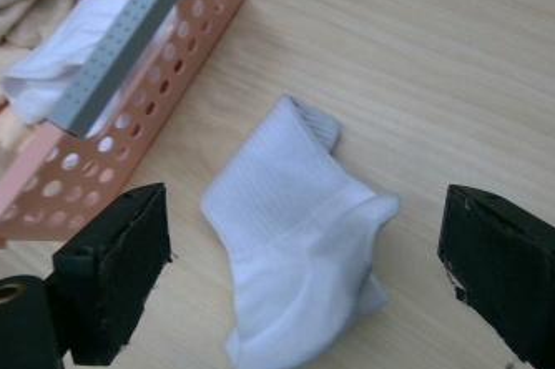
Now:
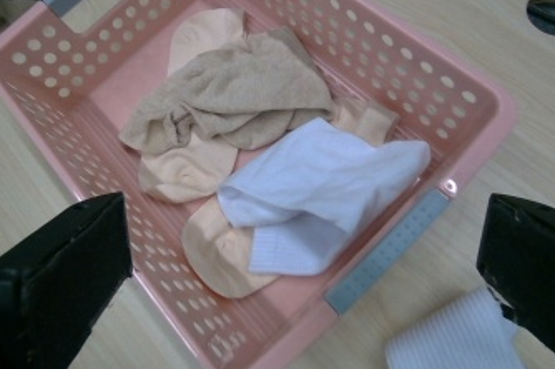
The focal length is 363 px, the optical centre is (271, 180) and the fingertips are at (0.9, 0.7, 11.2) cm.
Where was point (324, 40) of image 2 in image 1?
out of view
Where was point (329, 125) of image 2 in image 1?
out of view
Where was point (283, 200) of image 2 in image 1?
[55, 68]
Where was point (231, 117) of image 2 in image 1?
[5, 11]
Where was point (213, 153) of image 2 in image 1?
[1, 60]
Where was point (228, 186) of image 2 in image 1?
[7, 78]
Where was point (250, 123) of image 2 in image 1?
[30, 15]
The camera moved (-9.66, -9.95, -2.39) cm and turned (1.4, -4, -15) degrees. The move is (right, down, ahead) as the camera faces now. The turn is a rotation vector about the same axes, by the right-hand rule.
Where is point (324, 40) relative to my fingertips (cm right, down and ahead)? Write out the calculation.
Same point in image 1: out of view, so can't triangulate
Estimated depth ≈ 28.0 cm
Right of the camera = (x − centre x) × depth / focal length = (324 − 271) × 28.0 / 363 = 4.1 cm
Down from the camera = (y − centre y) × depth / focal length = (40 − 180) × 28.0 / 363 = -10.8 cm
Offset = (right, down, depth) − fingertips = (4.1, -10.8, 28.0) − (0.9, 0.7, 11.2) = (3.2, -11.5, 16.8) cm
Would the fingertips close on that exact spot? no
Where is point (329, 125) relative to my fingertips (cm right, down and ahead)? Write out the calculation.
Same point in image 1: out of view, so can't triangulate
Estimated depth ≈ 27.0 cm
Right of the camera = (x − centre x) × depth / focal length = (329 − 271) × 27.0 / 363 = 4.3 cm
Down from the camera = (y − centre y) × depth / focal length = (125 − 180) × 27.0 / 363 = -4.1 cm
Offset = (right, down, depth) − fingertips = (4.3, -4.1, 27.0) − (0.9, 0.7, 11.2) = (3.4, -4.8, 15.8) cm
Would the fingertips close on that exact spot? no
